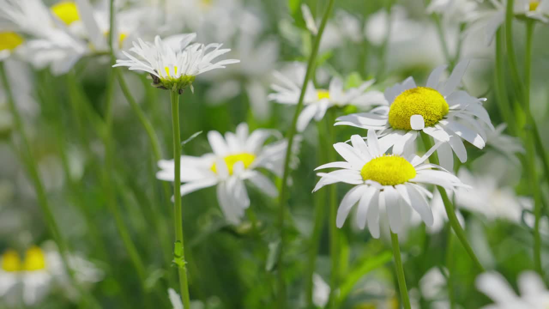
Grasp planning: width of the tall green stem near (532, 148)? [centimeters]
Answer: 0.4 centimeters.
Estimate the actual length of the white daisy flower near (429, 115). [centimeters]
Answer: 5.3 centimeters.
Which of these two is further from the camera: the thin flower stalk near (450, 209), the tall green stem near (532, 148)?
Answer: The tall green stem.
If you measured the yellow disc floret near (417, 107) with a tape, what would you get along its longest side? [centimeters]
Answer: 2.0 centimeters.
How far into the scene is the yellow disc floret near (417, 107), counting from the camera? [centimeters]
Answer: 29.8 centimeters.
